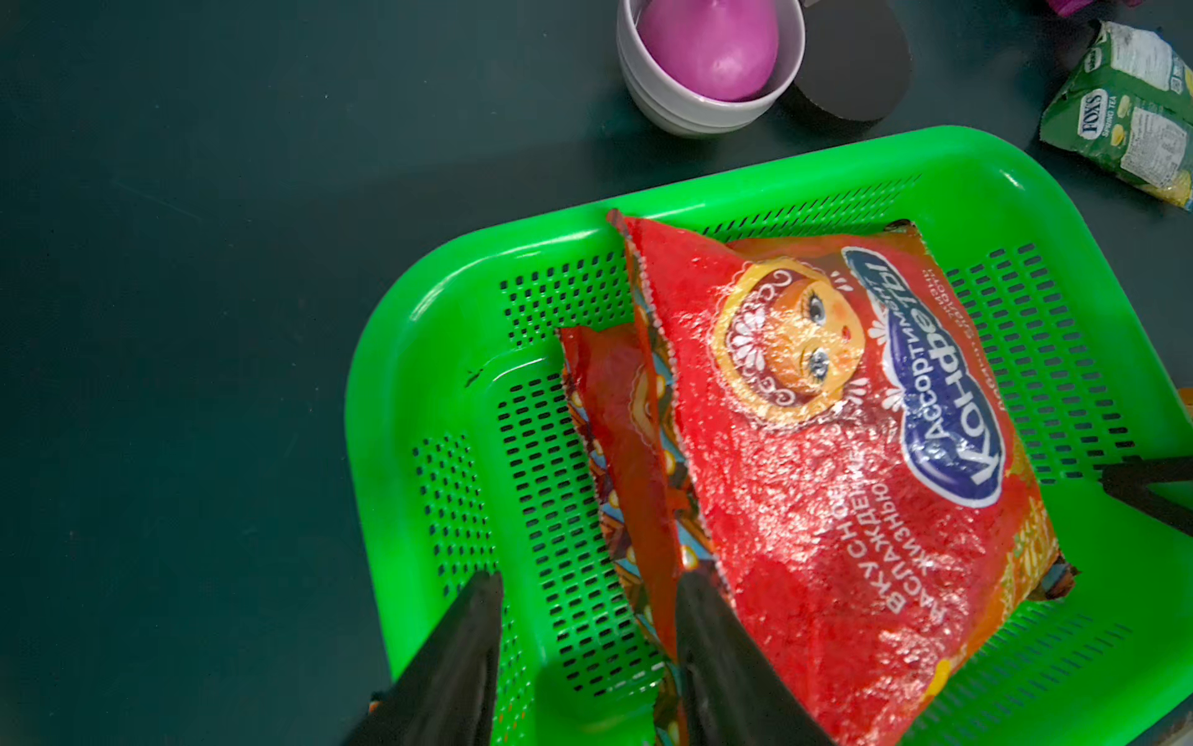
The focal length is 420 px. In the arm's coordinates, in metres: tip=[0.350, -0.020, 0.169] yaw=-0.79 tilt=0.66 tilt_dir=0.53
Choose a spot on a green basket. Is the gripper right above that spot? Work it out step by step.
Green basket: pixel (470, 472)
Where the gripper would land: (543, 505)
Error right in the picture ≈ -0.038 m
Error up in the picture ≈ 0.018 m
Picture right, in the arm's axes = (cos(yaw), sin(yaw)) = (cos(-0.79), sin(-0.79)) = (0.704, -0.710)
Picture up, in the arm's axes = (-sin(yaw), cos(yaw)) = (0.710, 0.704)
Move = error right × picture right + error up × picture up = -0.038 × (0.704, -0.710) + 0.018 × (0.710, 0.704) = (-0.014, 0.040) m
New position = tip + move = (0.350, -0.020) + (-0.014, 0.040) = (0.336, 0.020) m
Length of the move = √((-0.014)² + 0.040²) = 0.042 m
Lined up (within 0.02 m)? 0.042 ≥ 0.02, so no
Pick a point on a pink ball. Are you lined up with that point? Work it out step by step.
Pink ball: pixel (710, 40)
Where the gripper would land: (543, 505)
Error right in the picture ≈ 0.086 m
Error up in the picture ≈ 0.237 m
Picture right, in the arm's axes = (cos(yaw), sin(yaw)) = (cos(-0.79), sin(-0.79)) = (0.704, -0.710)
Picture up, in the arm's axes = (-sin(yaw), cos(yaw)) = (0.710, 0.704)
Move = error right × picture right + error up × picture up = 0.086 × (0.704, -0.710) + 0.237 × (0.710, 0.704) = (0.229, 0.106) m
New position = tip + move = (0.350, -0.020) + (0.229, 0.106) = (0.579, 0.086) m
Length of the move = √(0.229² + 0.106²) = 0.252 m
Lined up (within 0.02 m)? 0.252 ≥ 0.02, so no
